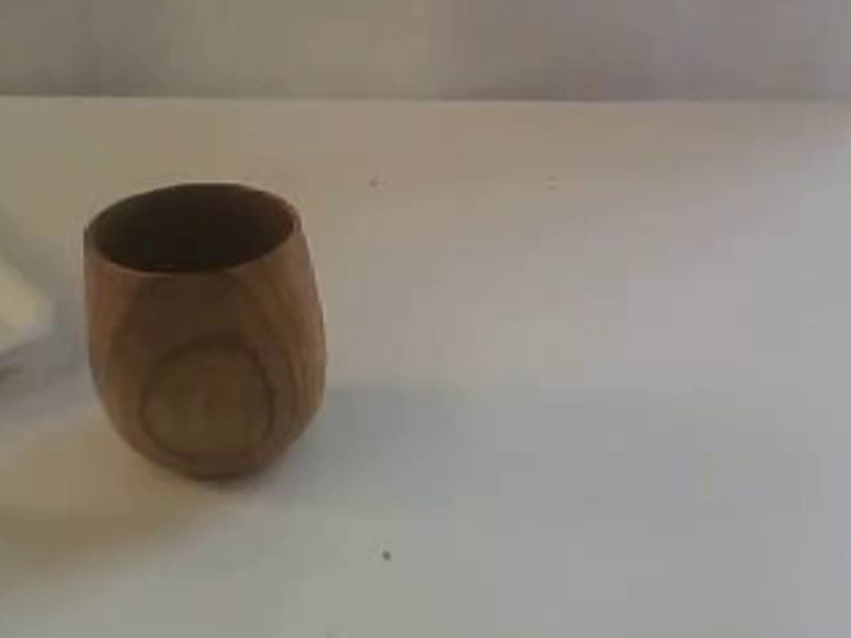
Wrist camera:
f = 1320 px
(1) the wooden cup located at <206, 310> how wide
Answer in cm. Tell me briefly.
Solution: 7.6 cm or so.
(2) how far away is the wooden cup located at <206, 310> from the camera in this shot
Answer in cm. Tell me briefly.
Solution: Estimated at 41.6 cm.
